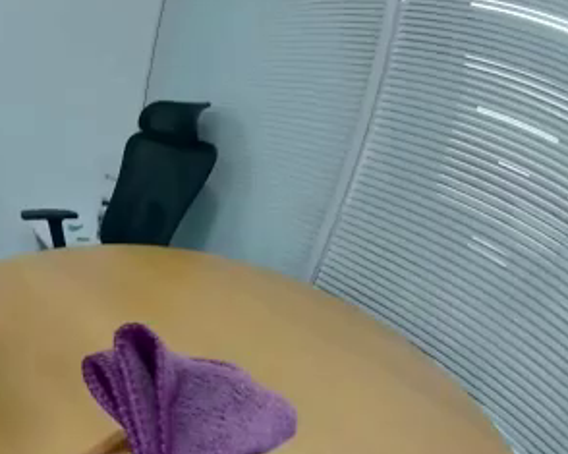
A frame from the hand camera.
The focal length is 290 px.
Query: Of the point at 55,402 and the point at 389,308, which is a longer way from the camera?
Result: the point at 389,308
Query: What's the depth to the point at 354,292?
Result: 34.3 inches
Query: Based on this photo, what's the distance between the point at 55,402 and the point at 97,176?
Result: 65.0 inches
Query: Taking depth into account, what's the distance between the point at 389,308 and the point at 194,225?
Result: 33.9 inches
Query: Find the depth of the point at 147,223.
Result: 43.5 inches
Query: How far off is the point at 97,176 from whoever took this picture?
Result: 59.3 inches
Query: The point at 147,223 to the point at 354,292, how far?
Result: 32.1 inches
